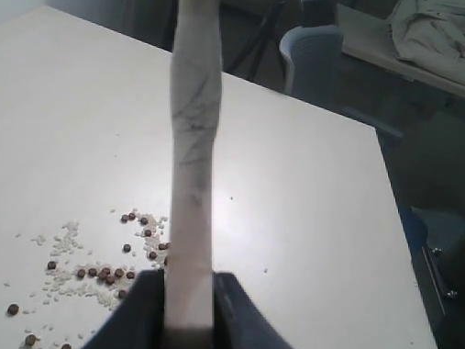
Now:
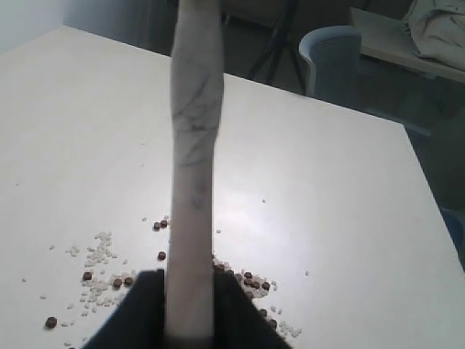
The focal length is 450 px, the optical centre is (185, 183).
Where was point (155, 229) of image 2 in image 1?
[123, 221]
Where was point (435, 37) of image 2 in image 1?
[415, 40]
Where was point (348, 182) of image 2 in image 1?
[315, 182]
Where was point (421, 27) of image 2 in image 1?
[402, 29]
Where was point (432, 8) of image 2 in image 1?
[414, 12]
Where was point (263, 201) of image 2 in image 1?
[231, 198]
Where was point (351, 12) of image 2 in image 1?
[337, 9]
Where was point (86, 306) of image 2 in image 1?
[48, 294]
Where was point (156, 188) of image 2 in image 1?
[127, 180]
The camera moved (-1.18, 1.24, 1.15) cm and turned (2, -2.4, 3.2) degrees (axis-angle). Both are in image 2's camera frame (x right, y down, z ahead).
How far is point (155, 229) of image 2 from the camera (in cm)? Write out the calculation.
Same point in image 1: (123, 221)
Lens distortion: small
With the camera's turn undone = (123, 221) rotated by (-2, 2.4, -3.2) degrees = (145, 240)
Disparity in y = 240 - 229 = 11 px
Pixels from centre = 240 - 183 = 57 px
Depth = (focal length * move down - pixels from centre * move ahead) / disparity = (450 * 1.24 - 57 * 1.15) / 11 = (558 - 65.55) / 11 = 492.45 / 11 = 44.8 cm
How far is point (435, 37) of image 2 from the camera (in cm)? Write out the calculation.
Same point in image 1: (415, 40)
Lens distortion: small
With the camera's turn undone = (415, 40) rotated by (-2, 2.4, -3.2) degrees = (428, 41)
Disparity in x = 428 - 435 = -7 px, too small to triangulate
Depth ~ 136.1 cm
